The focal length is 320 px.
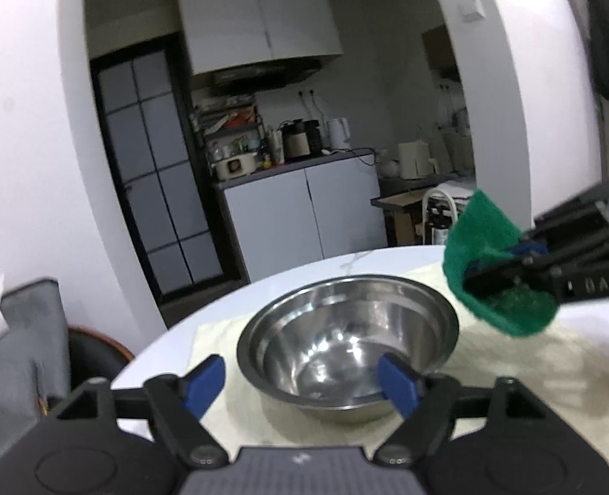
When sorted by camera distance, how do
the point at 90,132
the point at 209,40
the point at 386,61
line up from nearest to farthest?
the point at 90,132 < the point at 209,40 < the point at 386,61

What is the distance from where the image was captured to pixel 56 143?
0.397 metres

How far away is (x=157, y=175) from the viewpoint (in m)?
1.987

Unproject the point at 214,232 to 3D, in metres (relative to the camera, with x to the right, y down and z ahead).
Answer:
(-0.639, -0.114, 2.222)

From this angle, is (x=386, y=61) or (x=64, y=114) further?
(x=386, y=61)

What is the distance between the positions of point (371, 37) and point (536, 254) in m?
2.787

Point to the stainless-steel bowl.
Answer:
(347,347)

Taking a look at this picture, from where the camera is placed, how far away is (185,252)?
217.4 centimetres

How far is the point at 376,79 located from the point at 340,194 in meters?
1.221

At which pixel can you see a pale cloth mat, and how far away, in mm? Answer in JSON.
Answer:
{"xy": [520, 368], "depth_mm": 183}

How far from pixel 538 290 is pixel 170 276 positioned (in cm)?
230.7

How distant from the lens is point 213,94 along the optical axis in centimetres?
193.4

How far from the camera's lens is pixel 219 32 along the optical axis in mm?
1535

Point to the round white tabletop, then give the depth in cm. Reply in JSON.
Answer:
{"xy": [217, 307], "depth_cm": 39.6}

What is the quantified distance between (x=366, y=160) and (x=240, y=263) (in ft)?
3.304

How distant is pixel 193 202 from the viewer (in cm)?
212.2

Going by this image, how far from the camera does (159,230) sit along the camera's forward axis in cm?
206.8

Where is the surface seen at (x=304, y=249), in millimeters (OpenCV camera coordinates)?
(-1, 9, 1925)

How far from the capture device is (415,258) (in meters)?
0.416

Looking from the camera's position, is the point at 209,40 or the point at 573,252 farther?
the point at 209,40
